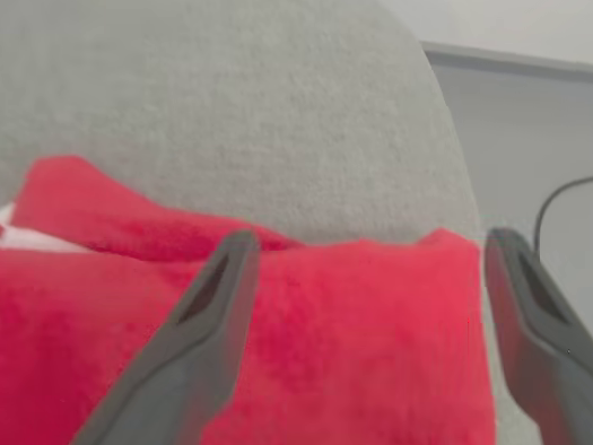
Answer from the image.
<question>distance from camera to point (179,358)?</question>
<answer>8.1 cm</answer>
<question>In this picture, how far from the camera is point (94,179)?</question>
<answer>22.0 cm</answer>
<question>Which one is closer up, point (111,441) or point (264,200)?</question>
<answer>Point (111,441)</answer>
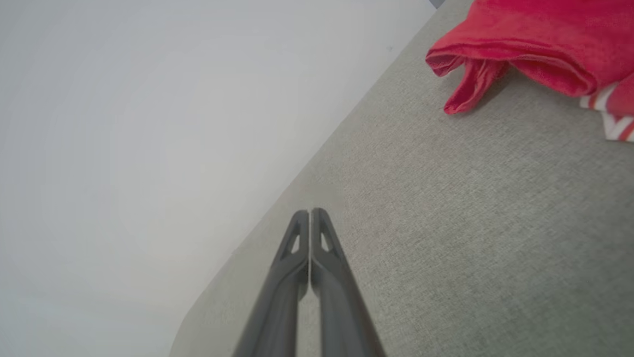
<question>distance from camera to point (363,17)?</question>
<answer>50.2 cm</answer>
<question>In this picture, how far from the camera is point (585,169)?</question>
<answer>13.9 cm</answer>
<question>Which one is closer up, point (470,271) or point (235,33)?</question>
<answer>Point (470,271)</answer>
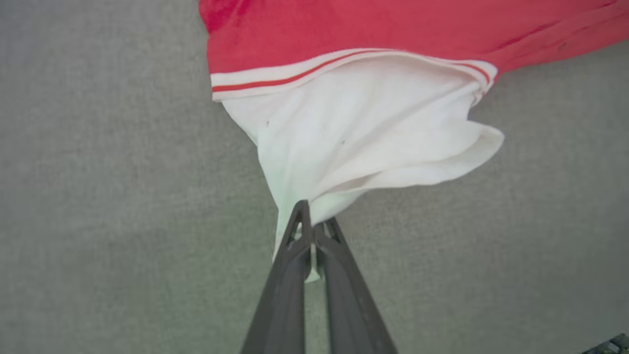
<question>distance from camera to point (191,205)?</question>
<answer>14.8 cm</answer>
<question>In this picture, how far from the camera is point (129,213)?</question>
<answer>14.6 cm</answer>
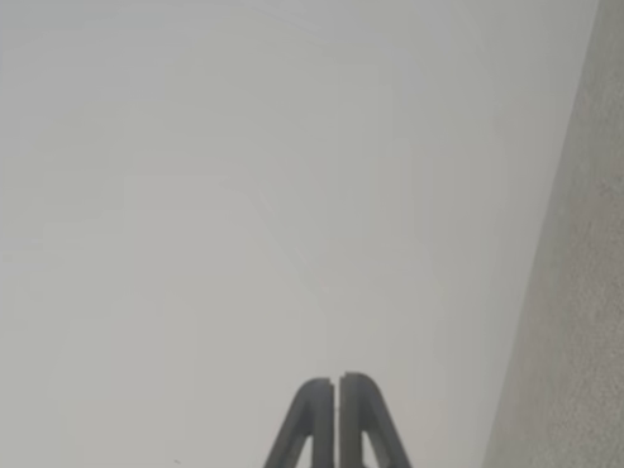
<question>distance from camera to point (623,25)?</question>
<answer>31.3 cm</answer>
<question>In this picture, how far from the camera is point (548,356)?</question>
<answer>37.3 cm</answer>
